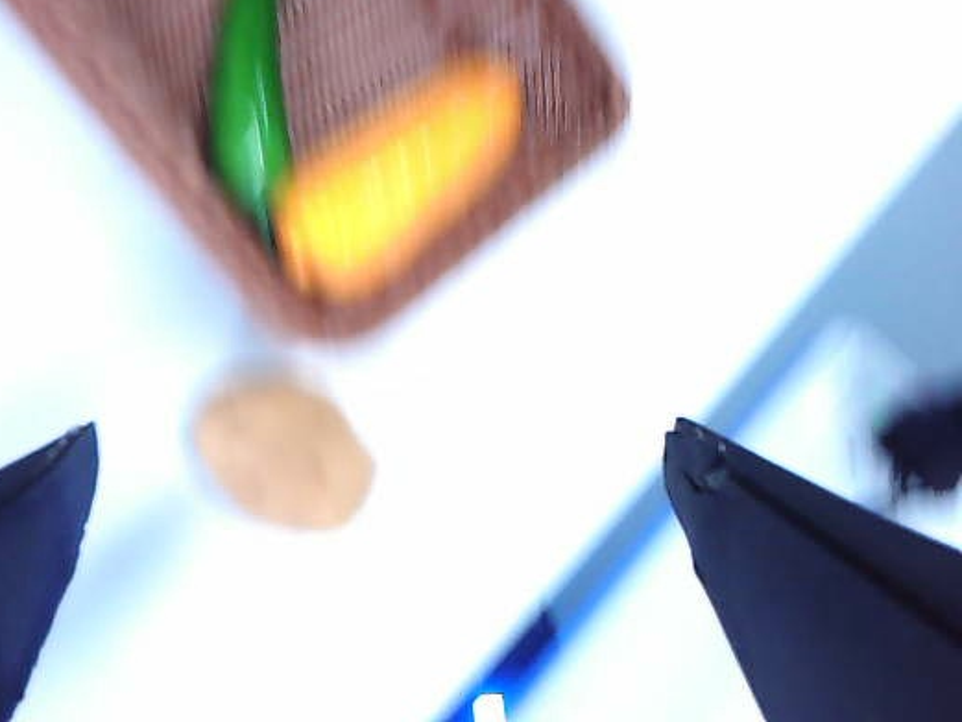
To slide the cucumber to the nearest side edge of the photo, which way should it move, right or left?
left
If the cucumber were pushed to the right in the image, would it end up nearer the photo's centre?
yes
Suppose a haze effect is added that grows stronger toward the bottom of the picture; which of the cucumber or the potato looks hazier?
the potato
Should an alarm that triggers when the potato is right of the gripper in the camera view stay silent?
yes
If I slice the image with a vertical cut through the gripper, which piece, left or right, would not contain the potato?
right
